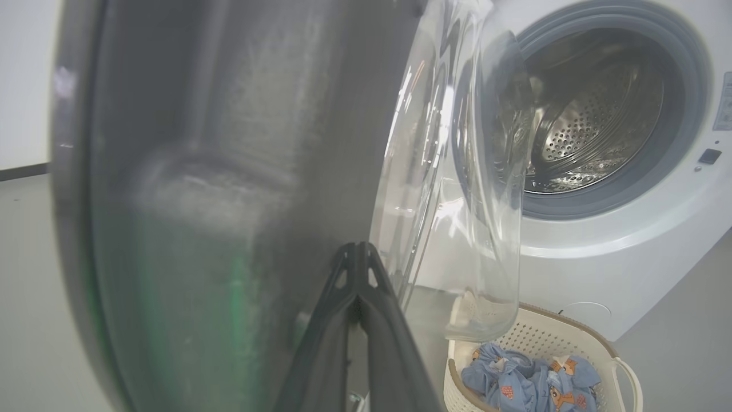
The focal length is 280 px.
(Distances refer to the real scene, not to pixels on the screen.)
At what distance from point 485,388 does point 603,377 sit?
203 mm

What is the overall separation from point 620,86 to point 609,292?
0.386 m

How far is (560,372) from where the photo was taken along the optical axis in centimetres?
45.9

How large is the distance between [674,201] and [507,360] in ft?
1.239

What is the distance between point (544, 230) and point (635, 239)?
0.469 ft

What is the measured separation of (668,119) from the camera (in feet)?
1.237

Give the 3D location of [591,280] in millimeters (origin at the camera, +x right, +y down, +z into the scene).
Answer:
(434, 149, 529)

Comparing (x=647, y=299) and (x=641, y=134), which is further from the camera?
(x=647, y=299)

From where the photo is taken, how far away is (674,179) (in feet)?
1.348

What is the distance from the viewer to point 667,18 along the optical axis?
0.314 m

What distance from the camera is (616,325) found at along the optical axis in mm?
569

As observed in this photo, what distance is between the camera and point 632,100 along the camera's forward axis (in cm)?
38.6

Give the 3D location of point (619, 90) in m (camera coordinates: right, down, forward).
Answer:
(0.360, -0.158, 0.384)

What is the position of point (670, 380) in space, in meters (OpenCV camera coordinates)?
(0.648, 0.376, 0.553)

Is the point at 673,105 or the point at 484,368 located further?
the point at 484,368

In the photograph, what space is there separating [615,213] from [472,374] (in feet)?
1.244

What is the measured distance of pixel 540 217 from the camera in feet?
1.684

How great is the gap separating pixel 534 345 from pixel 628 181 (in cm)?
35.1

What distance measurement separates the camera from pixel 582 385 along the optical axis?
0.445 meters

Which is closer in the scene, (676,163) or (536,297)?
(676,163)

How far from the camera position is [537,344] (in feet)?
1.818
